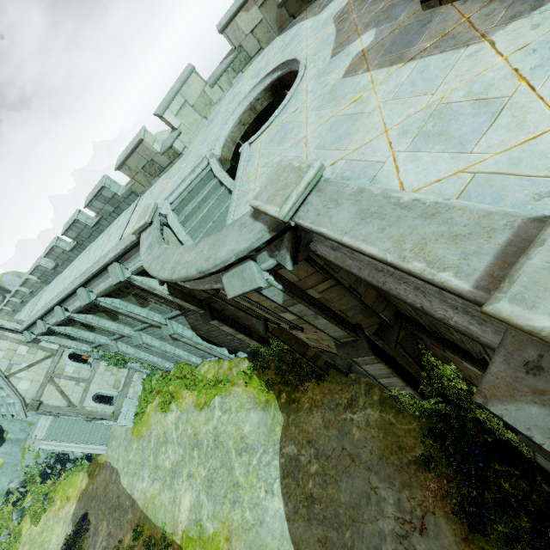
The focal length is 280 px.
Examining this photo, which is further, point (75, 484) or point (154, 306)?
point (75, 484)

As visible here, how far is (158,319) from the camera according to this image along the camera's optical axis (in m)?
15.3

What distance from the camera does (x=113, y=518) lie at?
19.6m

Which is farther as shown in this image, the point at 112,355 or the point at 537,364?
the point at 112,355

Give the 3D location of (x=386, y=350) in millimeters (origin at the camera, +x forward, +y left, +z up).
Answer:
(8641, -3497, -2363)

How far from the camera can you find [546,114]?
231 centimetres

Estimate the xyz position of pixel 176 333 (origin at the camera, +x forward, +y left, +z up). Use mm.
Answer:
(15891, 5686, -3402)

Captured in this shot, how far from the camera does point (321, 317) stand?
6512 mm

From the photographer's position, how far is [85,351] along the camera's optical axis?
21.9m

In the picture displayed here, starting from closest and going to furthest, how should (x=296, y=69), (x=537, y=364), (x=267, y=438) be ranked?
1. (x=537, y=364)
2. (x=296, y=69)
3. (x=267, y=438)

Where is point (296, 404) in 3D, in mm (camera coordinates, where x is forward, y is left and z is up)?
(14219, -1089, -6687)

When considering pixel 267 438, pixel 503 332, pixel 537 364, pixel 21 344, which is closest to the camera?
pixel 537 364

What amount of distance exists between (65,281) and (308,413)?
51.0 ft

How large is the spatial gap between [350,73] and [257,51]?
7.16m

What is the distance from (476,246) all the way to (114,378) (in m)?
27.6

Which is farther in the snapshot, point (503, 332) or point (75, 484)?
point (75, 484)

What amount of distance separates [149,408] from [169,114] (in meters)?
21.7

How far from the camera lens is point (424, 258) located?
2.27 meters

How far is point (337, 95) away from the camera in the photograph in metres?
4.84

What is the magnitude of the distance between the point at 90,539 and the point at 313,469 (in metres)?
20.2

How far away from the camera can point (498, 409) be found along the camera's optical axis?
2.09 meters

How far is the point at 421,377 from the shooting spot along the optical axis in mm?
10297

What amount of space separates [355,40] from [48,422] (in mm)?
36581
